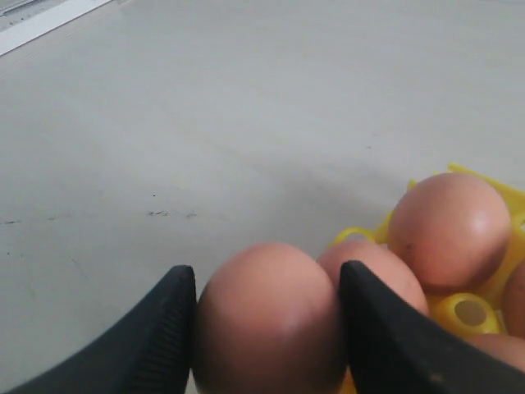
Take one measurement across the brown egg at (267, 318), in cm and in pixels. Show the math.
Actual size ~ 3.7 cm
Edges: (195, 318), (340, 318)
Size in the image = 340 - 195 = 145 px
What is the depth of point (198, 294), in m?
0.226
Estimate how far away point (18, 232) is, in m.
0.291
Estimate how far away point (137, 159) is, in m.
0.322
